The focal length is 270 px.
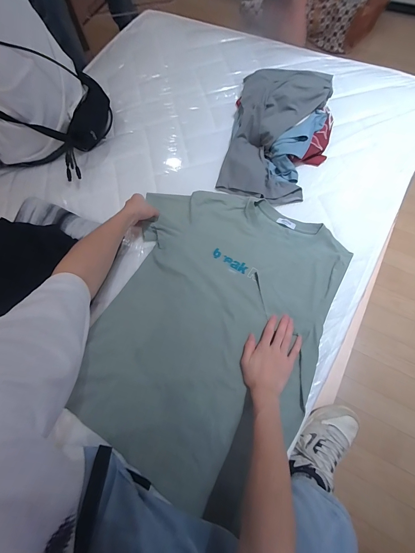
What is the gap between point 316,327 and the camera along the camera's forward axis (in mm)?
566

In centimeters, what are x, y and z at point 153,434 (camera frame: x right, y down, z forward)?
(-10.5, 30.6, 52.3)

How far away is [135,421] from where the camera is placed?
21.03 inches

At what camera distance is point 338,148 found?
2.447 feet

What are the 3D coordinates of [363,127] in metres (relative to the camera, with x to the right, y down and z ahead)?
(0.440, -0.422, 0.765)

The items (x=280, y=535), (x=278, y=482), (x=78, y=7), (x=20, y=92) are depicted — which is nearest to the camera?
(x=280, y=535)

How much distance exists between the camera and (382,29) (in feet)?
5.693

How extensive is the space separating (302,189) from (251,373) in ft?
1.577

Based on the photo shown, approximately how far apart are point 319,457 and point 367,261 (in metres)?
0.452

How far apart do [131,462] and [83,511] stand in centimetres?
12.9

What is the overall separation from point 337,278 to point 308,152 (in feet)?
1.125

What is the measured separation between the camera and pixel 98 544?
354 millimetres

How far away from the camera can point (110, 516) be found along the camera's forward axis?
1.274 ft

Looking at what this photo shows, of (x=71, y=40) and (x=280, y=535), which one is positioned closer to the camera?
(x=280, y=535)

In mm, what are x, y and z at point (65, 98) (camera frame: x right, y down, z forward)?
(-382, -481, 729)

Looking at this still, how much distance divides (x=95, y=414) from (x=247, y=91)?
0.930 m

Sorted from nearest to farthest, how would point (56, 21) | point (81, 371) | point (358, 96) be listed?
point (81, 371)
point (358, 96)
point (56, 21)

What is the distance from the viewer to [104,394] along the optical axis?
544 mm

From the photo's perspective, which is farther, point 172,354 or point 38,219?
point 38,219

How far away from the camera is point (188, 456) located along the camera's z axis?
49.4cm

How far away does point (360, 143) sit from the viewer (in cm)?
74.9

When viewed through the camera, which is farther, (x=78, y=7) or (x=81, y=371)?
(x=78, y=7)

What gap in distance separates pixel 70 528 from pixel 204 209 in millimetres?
609
